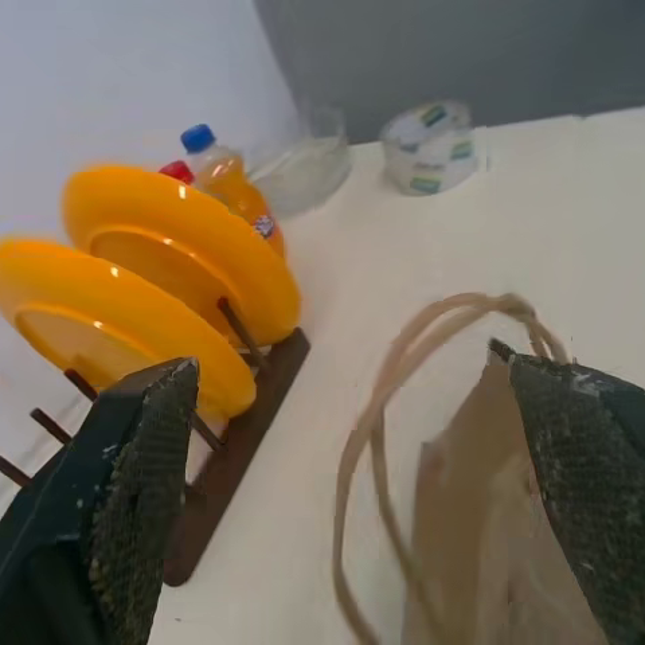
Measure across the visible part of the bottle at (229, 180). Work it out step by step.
Real span ~ 12.2 cm
Edge pixels: (181, 137), (276, 223)
Span in pixels = sqrt((276 - 181)**2 + (223 - 137)**2) = 128 px
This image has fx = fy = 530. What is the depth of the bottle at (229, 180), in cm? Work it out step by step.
Depth = focal length * real span / span in pixels = 530 * 12.2 / 128 = 50.5 cm
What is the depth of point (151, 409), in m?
0.08
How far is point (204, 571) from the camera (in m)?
0.33
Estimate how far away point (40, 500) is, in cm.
6.1
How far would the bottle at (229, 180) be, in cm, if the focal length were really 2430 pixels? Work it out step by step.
Depth = focal length * real span / span in pixels = 2430 * 12.2 / 128 = 231.6 cm
